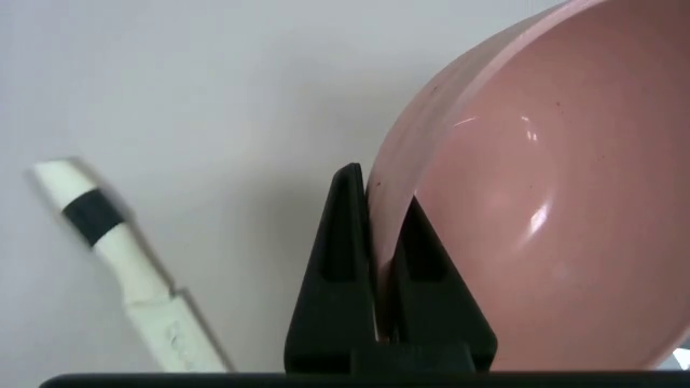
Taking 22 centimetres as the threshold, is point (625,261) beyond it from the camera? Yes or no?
No
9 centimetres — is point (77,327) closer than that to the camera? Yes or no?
No
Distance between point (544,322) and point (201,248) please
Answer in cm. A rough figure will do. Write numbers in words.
Twenty centimetres
